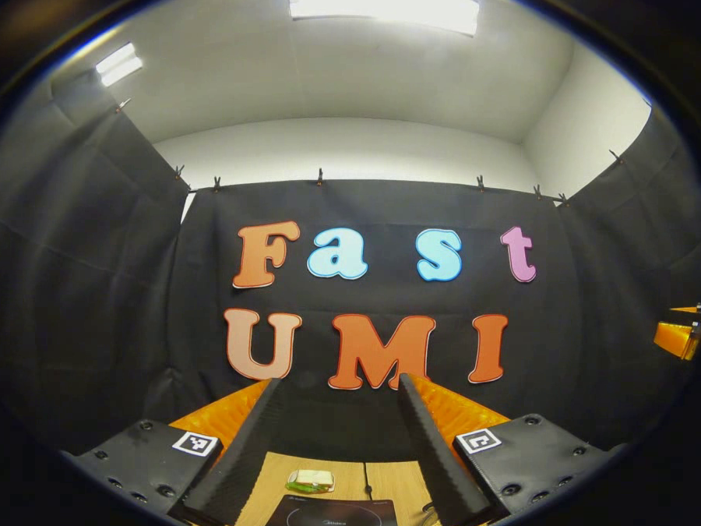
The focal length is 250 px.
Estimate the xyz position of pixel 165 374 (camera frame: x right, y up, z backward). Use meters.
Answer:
(-0.669, -0.467, -0.618)

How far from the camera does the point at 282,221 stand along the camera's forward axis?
98.3cm

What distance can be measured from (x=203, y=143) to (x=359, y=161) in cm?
176.5

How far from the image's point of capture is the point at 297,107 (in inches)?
78.62

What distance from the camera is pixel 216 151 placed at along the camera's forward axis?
2.021 m

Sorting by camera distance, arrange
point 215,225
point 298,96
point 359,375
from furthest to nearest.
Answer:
point 298,96 → point 215,225 → point 359,375

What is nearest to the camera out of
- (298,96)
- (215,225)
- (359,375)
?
(359,375)

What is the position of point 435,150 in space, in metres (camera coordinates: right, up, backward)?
(0.787, 1.156, -1.935)

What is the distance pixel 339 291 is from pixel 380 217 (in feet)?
1.241

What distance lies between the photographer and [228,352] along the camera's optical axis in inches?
29.65

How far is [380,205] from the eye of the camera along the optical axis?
999mm

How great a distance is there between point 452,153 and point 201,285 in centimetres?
227.5

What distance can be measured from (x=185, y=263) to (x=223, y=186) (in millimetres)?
532

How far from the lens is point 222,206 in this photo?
1.037 meters

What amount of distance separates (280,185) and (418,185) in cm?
65.3

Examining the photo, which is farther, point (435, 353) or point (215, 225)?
point (215, 225)

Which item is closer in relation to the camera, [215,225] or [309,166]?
[215,225]

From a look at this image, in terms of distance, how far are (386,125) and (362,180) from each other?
1520 mm

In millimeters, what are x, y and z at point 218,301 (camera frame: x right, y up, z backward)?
(-502, -170, -832)

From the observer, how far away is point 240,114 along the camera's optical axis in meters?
2.012

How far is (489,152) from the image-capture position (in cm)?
195.9

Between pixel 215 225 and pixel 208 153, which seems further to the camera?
pixel 208 153

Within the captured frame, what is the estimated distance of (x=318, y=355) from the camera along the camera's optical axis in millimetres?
747
